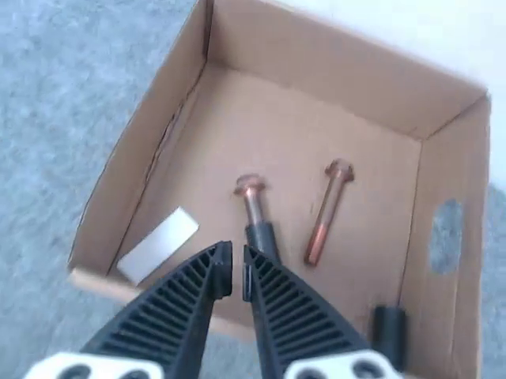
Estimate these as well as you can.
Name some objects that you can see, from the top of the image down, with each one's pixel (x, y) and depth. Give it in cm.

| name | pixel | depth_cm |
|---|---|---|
| cardboard box | [277, 92] | 26.5 |
| copper bolt | [340, 172] | 24.0 |
| copper bolt | [249, 186] | 23.0 |
| black cylinder | [261, 237] | 21.6 |
| white rectangular block | [164, 241] | 21.7 |
| black cylinder | [389, 336] | 21.4 |

